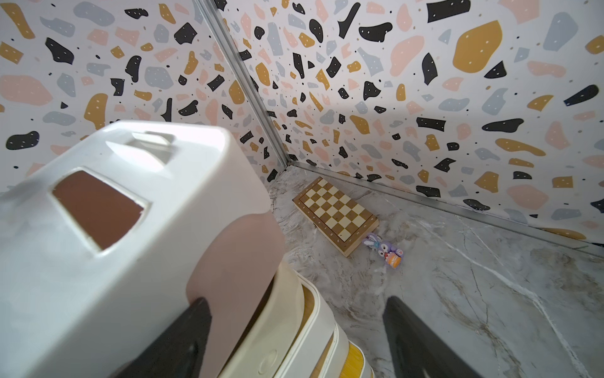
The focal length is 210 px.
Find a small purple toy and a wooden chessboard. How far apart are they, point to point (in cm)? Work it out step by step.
Small purple toy: at (393, 254), depth: about 45.5 cm
Wooden chessboard: at (343, 219), depth: about 56.2 cm
Difference across the image: about 10.1 cm
Depth difference = 56.2 - 45.5 = 10.7 cm
Distance = sqrt(difference across the image^2 + depth difference^2) = sqrt(10.1^2 + 10.7^2) = 14.7 cm
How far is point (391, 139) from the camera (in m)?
0.515
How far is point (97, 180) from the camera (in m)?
0.128
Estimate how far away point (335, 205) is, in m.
0.600
